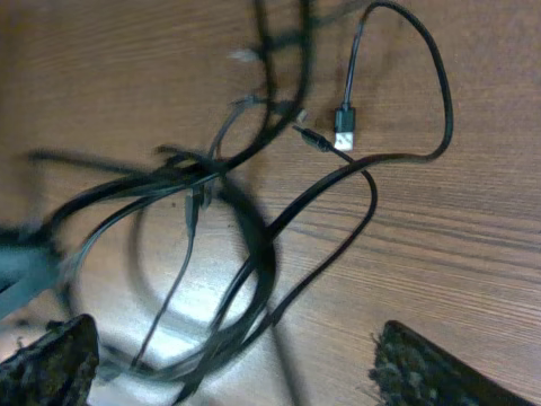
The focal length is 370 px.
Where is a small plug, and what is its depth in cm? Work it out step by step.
Location: (346, 112)
Endpoints: (343, 150), (345, 105)
Size in the image = √((345 − 343)² + (150 − 105)²) = 45 px
Real size ≈ 3.2 cm
Distance from the camera = focal length × real size ÷ size in the image = 370 × 3.2 ÷ 45 = 26.3 cm
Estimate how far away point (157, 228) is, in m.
0.40
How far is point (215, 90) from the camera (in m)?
0.33
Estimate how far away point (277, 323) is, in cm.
32.3
